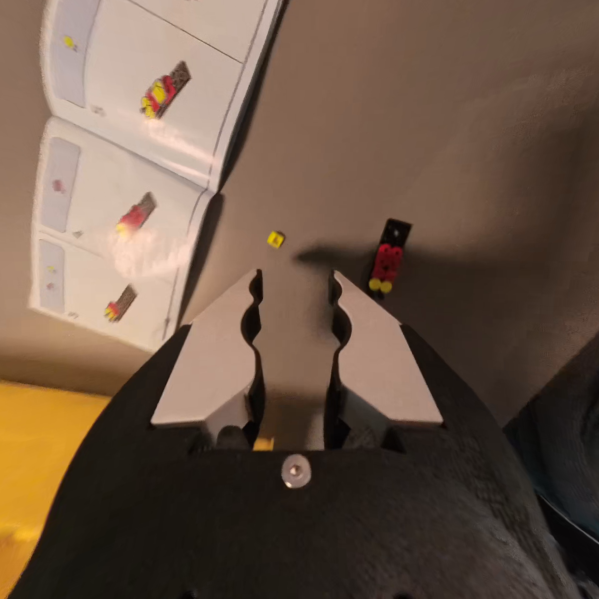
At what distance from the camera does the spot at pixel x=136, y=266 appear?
6.8 inches.
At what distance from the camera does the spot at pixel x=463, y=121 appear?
6.1 inches.
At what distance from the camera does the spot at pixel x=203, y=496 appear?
1.8 inches.
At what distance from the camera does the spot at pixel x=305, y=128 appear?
6.2 inches.
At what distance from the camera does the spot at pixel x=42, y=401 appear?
7.6 inches.
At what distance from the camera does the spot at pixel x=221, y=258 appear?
7.1 inches.
